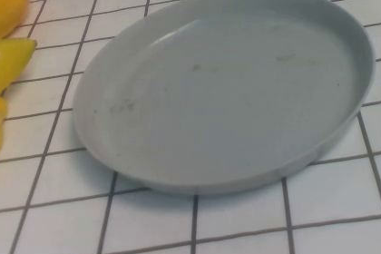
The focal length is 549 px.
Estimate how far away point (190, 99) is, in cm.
35.7
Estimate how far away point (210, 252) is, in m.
0.271
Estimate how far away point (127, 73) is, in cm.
38.7
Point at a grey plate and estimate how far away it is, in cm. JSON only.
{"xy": [220, 87], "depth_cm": 36.2}
